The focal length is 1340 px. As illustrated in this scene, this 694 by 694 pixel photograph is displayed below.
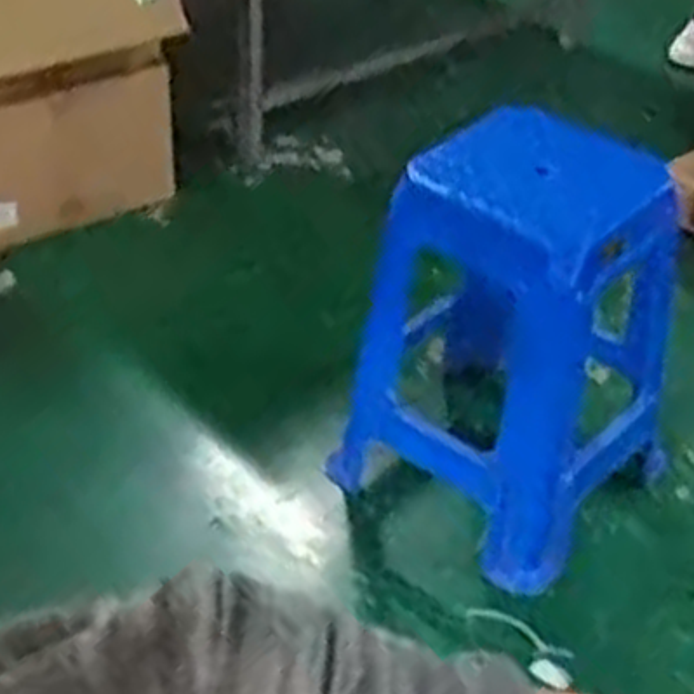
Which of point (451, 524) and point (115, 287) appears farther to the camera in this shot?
point (115, 287)

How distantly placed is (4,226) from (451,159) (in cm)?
99.1

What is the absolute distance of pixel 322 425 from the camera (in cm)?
230.9

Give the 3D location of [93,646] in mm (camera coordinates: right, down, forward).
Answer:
(-50, 59, 266)

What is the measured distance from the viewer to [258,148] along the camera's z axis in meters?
2.647

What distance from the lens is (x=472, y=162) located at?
171.3 centimetres

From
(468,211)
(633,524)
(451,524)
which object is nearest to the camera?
(468,211)

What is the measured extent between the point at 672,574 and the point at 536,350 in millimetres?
425

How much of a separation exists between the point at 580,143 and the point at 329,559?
0.690 m

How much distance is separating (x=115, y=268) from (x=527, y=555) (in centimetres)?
97.2

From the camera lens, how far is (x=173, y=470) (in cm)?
197.8

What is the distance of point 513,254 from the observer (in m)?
1.769

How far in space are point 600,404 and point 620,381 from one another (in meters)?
0.060

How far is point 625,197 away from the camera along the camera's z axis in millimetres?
1762

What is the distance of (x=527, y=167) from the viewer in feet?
5.680

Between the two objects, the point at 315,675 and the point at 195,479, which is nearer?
the point at 315,675

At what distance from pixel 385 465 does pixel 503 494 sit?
185mm

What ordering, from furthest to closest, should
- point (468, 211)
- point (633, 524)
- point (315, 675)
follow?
point (633, 524), point (468, 211), point (315, 675)

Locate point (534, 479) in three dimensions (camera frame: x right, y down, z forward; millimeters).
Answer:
(256, 180, 1830)

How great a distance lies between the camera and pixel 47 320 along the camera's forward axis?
7.911ft

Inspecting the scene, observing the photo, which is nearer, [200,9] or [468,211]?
[468,211]

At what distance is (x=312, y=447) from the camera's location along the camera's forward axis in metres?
2.327

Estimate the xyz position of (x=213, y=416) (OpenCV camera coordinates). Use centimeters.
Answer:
(-23.6, 12.2, 238.0)
